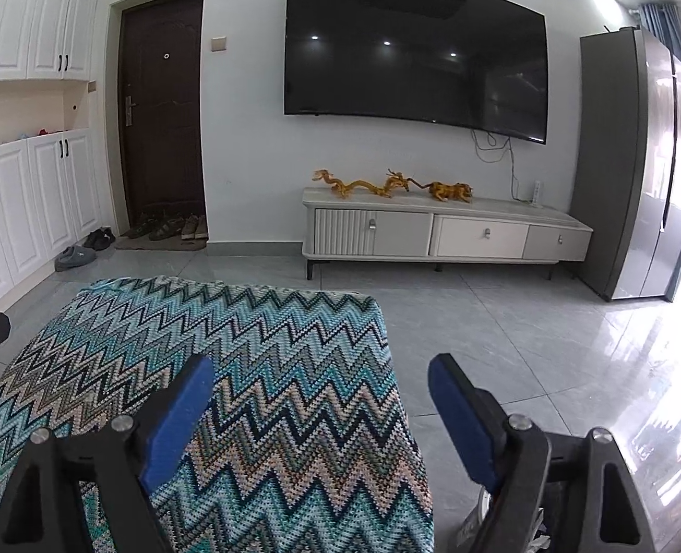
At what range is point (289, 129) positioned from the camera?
1.518m

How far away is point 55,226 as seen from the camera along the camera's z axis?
148.2 centimetres

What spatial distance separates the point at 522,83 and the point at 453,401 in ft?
6.591

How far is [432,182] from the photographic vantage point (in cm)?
168.8

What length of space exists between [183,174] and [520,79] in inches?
94.58

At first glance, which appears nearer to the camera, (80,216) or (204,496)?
(204,496)

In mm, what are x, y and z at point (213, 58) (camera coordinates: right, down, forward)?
(-664, -1172, 1330)

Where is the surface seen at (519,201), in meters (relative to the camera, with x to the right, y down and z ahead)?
(1.145, -0.469, 1.773)

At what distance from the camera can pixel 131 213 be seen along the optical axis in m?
2.249

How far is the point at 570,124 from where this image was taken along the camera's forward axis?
5.087ft

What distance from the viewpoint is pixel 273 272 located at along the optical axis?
5.508ft

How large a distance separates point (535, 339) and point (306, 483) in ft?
4.273

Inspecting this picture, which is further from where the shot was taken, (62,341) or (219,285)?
(219,285)

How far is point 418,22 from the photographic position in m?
1.243

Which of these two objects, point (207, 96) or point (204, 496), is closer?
point (204, 496)

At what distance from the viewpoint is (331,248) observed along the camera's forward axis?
1541 mm

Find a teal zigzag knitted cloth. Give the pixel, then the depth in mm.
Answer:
[232,362], 399 mm

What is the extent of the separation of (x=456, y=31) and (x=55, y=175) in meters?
2.613

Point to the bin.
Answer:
[532,539]
